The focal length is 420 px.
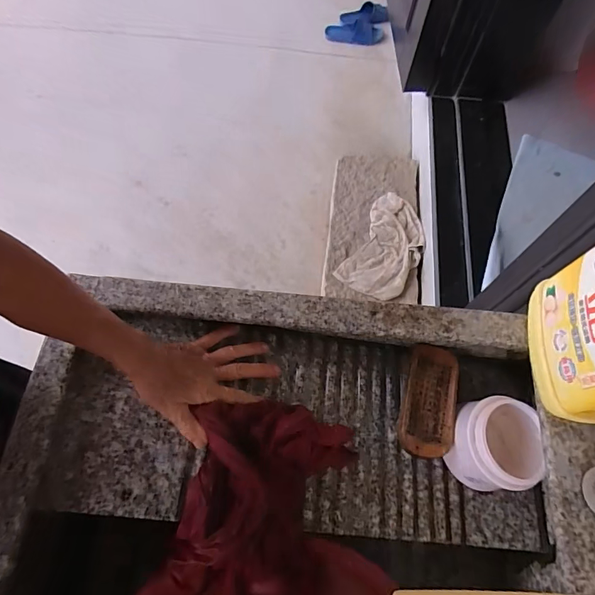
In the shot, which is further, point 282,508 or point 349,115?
point 349,115

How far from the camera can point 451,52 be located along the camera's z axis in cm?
121.0

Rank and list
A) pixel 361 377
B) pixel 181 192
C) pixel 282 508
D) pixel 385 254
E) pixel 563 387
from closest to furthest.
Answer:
pixel 563 387, pixel 282 508, pixel 361 377, pixel 385 254, pixel 181 192

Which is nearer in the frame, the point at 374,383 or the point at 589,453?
the point at 589,453

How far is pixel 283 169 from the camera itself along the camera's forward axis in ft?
4.939

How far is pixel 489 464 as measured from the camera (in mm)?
441

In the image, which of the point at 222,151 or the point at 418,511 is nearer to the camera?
the point at 418,511

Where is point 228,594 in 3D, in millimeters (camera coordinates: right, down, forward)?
(-80, 344, 483)

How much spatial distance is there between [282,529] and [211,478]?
0.091 metres

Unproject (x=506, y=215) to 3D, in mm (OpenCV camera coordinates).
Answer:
(558, -220, 1114)

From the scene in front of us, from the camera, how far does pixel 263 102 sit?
1.622 metres

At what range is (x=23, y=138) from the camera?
5.200 feet

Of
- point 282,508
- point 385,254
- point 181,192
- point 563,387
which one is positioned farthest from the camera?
point 181,192

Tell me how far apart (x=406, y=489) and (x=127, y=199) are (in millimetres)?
1354

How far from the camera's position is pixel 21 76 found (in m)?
1.688

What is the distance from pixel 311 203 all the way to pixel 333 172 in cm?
12.6

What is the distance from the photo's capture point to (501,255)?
1069 millimetres

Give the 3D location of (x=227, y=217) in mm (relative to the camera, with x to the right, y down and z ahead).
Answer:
(-239, -273, 1429)

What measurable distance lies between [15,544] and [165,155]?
1422 millimetres

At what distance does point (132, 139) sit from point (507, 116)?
4.356 ft

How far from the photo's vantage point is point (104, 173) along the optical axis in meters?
1.542

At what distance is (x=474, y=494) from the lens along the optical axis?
0.489 metres

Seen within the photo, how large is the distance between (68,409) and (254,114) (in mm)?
1430
